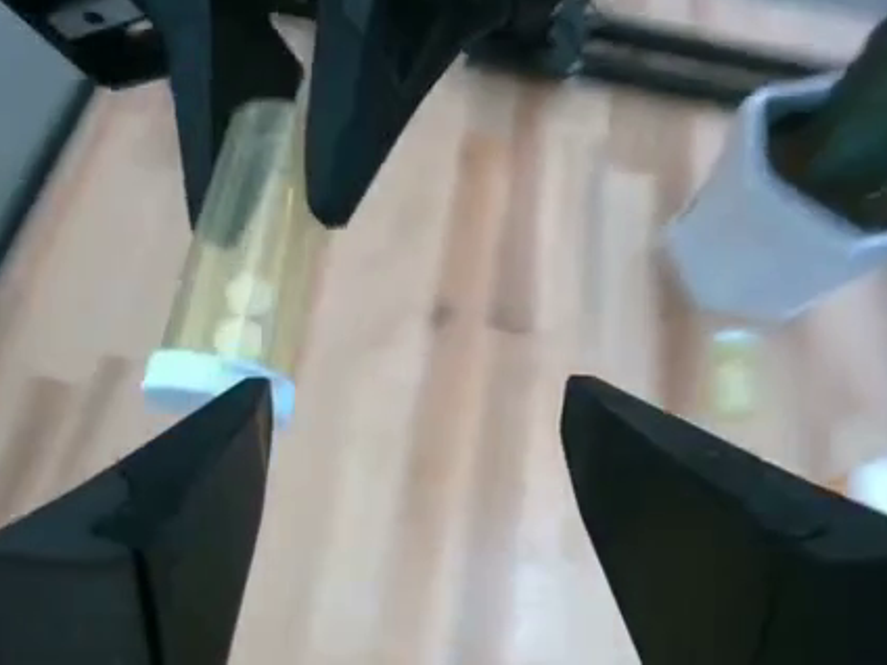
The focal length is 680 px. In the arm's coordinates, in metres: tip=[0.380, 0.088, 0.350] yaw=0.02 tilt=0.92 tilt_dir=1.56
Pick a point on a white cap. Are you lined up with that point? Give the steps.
White cap: pixel (189, 375)
Spot straight below the gripper: (345, 638)
Offset right in the image ~ -0.038 m
Offset up in the image ~ 0.006 m
Image right, in the arm's axes = (cos(yaw), sin(yaw)) = (cos(0.02), sin(0.02)) = (1.000, 0.020)
Image up, in the arm's axes = (-sin(yaw), cos(yaw)) = (-0.020, 1.000)
Move = offset right * image right + offset up * image up = -0.038 * (1.000, 0.020) + 0.006 * (-0.020, 1.000) = (-0.038, 0.005) m
New position = tip + move = (0.380, 0.088) + (-0.038, 0.005) = (0.342, 0.093) m
Length of the move = sqrt((-0.038)**2 + 0.005**2) = 0.038 m
Lined up (within 0.02 m)? 0.038 >= 0.02, so no
